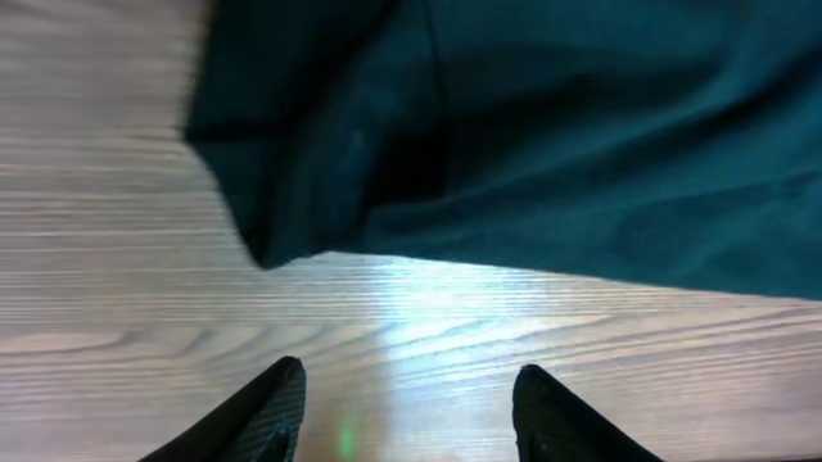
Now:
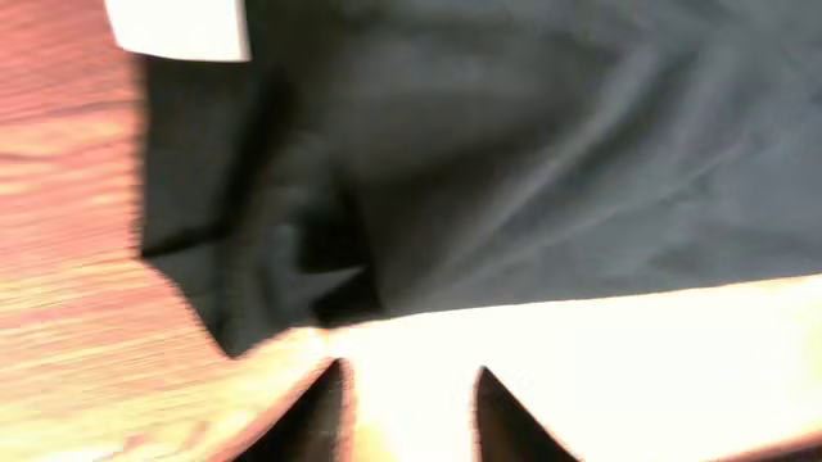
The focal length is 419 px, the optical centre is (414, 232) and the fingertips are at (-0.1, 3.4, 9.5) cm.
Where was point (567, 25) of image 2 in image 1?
out of view
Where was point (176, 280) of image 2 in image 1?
[216, 172]
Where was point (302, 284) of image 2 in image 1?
[359, 199]
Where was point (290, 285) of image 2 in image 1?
[346, 198]
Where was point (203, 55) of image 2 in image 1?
out of view
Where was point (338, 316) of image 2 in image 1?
[383, 244]
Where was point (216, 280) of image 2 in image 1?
[264, 179]
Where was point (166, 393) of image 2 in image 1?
[175, 293]
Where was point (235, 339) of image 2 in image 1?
[271, 246]
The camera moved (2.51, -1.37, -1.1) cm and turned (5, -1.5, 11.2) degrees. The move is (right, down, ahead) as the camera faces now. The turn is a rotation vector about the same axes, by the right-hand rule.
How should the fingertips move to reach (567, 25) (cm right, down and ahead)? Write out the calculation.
Match in image 1: out of view, so can't triangulate
Depth by eye ≈ 13.9 cm
Right of the camera = (x − centre x) × depth ÷ focal length = (567 − 414) × 13.9 ÷ 419 = 5.1 cm
Down from the camera = (y − centre y) × depth ÷ focal length = (25 − 232) × 13.9 ÷ 419 = -6.9 cm
Offset = (right, down, depth) − fingertips = (5.1, -6.9, 13.9) − (-0.1, 3.4, 9.5) = (5.2, -10.3, 4.4) cm
Between the fingers? no
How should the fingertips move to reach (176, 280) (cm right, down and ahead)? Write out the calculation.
Match in image 1: (216, 172)
Lens distortion: small
Without the rotation = (216, 172) rotated by (-5, 1.5, -11.2) degrees = (226, 247)
Parallax in x = 226 − 176 = 50 px
Pixels from centre = 226 − 414 = -188 px
Depth = (focal length × move right − pixels from centre × move ahead) ÷ parallax = (419 × 2.51 − (-188) × (-1.1)) ÷ 50 = (1051.69 − 206.8) ÷ 50 = 844.89 ÷ 50 = 16.9 cm
Right of the camera = (x − centre x) × depth ÷ focal length = (176 − 414) × 16.9 ÷ 419 = -9.6 cm
Down from the camera = (y − centre y) × depth ÷ focal length = (280 − 232) × 16.9 ÷ 419 = 1.9 cm
Offset = (right, down, depth) − fingertips = (-9.6, 1.9, 16.9) − (-0.1, 3.4, 9.5) = (-9.5, -1.5, 7.4) cm
Between the fingers? no
